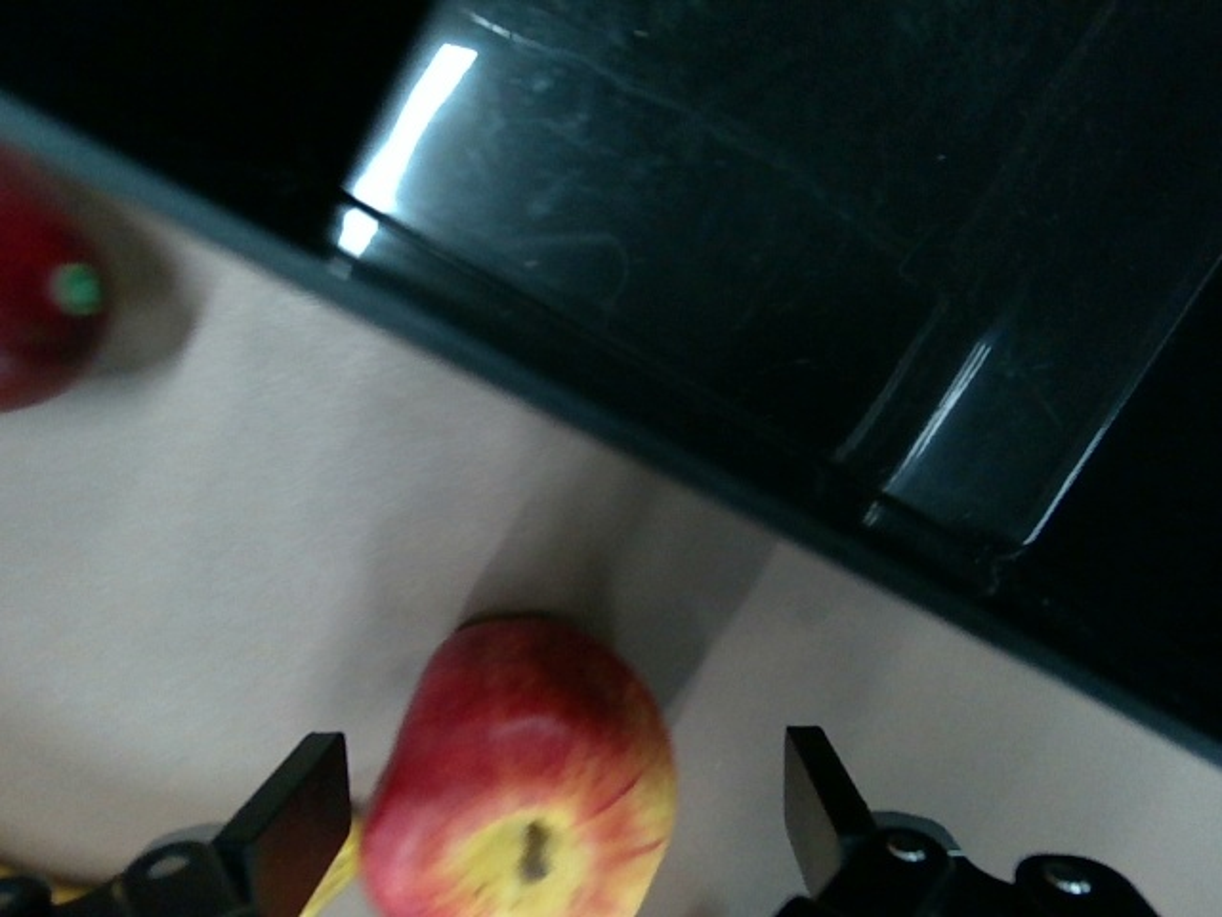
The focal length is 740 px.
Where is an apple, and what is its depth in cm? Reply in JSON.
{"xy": [522, 774], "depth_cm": 14.2}
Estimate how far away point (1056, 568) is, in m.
0.202
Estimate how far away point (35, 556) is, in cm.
17.8
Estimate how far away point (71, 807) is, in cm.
19.4
